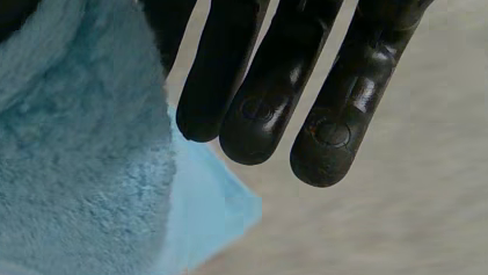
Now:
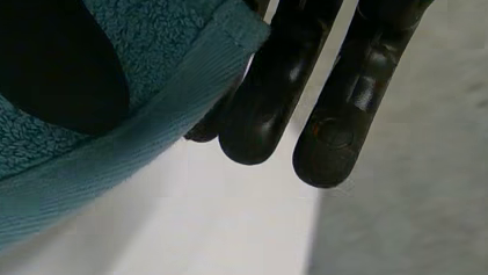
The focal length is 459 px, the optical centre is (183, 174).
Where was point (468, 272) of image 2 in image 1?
out of view
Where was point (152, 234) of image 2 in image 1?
out of view
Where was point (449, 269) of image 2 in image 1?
out of view
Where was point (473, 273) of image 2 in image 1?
out of view
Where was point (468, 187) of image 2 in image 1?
out of view
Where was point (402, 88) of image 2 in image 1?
out of view
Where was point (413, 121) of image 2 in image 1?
out of view
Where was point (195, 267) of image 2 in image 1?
out of view
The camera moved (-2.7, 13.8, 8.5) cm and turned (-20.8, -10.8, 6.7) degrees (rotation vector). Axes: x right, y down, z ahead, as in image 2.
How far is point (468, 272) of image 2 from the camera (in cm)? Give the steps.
In image 1: out of view, so can't triangulate
Depth by eye ≈ 62.8 cm
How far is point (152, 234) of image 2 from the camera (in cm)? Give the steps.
In image 1: out of view, so can't triangulate
Depth by eye ≈ 26.9 cm
